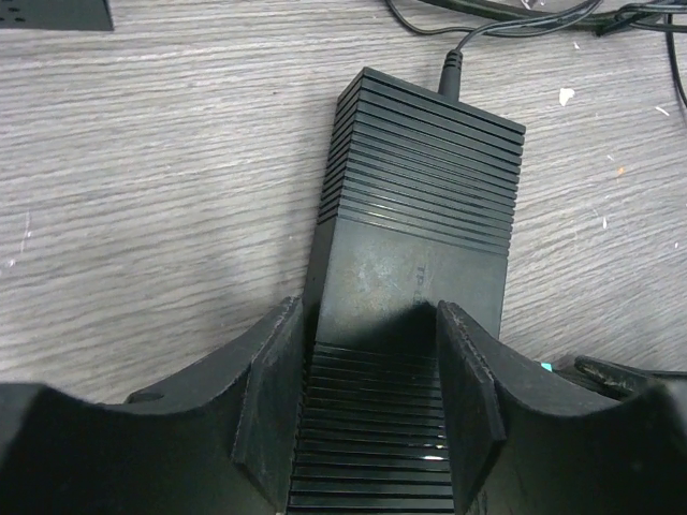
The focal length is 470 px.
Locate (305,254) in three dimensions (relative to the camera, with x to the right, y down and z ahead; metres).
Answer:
(-0.013, -0.001, 0.165)

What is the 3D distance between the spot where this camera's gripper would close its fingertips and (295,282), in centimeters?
3.0

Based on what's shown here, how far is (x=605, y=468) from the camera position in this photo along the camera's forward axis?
0.143 feet

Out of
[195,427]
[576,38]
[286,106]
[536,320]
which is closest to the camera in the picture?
[195,427]

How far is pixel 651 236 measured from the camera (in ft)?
0.713

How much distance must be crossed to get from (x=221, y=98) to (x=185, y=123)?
0.015m

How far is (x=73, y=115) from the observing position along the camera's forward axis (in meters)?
0.147

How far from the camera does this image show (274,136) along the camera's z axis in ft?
0.542

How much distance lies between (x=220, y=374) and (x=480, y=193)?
104 millimetres

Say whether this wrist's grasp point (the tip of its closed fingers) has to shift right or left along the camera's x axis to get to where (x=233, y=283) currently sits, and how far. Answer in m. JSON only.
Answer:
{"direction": "left", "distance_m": 0.045}

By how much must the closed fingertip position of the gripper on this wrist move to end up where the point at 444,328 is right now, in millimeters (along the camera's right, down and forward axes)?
(18, 0, -26)

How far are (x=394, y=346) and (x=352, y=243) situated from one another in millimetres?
34

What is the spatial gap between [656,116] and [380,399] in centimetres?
20.8

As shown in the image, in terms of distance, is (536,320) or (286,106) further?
(536,320)

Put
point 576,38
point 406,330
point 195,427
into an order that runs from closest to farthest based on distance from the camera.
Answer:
point 195,427 < point 406,330 < point 576,38

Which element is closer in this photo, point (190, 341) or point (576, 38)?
point (190, 341)

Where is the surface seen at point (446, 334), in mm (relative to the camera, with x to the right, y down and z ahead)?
(28, 21, 123)

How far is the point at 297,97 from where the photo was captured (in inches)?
6.65

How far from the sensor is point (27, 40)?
0.477ft

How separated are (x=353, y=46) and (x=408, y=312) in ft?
0.343

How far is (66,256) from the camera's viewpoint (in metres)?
0.143

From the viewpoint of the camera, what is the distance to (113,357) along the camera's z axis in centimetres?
14.4

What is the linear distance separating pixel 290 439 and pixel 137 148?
101 millimetres

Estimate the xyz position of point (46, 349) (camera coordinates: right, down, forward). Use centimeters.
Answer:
(-8.5, 2.7, 14.0)

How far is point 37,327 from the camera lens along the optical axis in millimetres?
139

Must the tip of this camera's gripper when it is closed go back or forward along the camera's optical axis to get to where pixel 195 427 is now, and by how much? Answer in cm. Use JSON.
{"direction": "back", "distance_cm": 9.0}

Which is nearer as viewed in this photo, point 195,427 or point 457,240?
point 195,427
